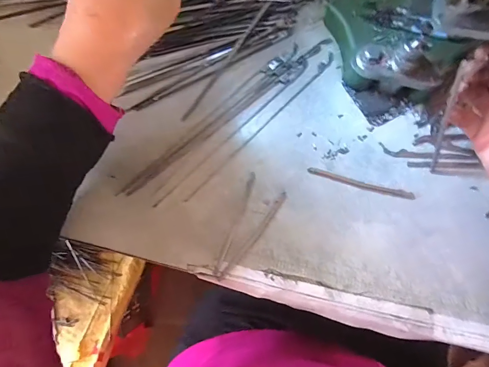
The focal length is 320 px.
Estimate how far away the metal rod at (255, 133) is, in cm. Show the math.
Opposite edges: (334, 54), (188, 200)
Real span ≈ 19.9 cm
Span in pixels = √((334 − 188)² + (200 − 54)²) = 206 px
Distance = focal length × real span ÷ span in pixels = 320 × 19.9 ÷ 206 = 30.9 cm
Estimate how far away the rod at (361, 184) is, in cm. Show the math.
Opposite edges: (307, 171), (415, 197)
Real span ≈ 10.3 cm
Span in pixels = √((415 − 307)² + (197 − 171)²) = 111 px
Distance = focal length × real span ÷ span in pixels = 320 × 10.3 ÷ 111 = 29.7 cm
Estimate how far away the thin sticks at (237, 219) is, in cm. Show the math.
Opposite edges: (254, 172), (215, 276)
Real span ≈ 10.0 cm
Span in pixels = √((254 − 215)² + (276 − 172)²) = 111 px
Distance = focal length × real span ÷ span in pixels = 320 × 10.0 ÷ 111 = 28.8 cm
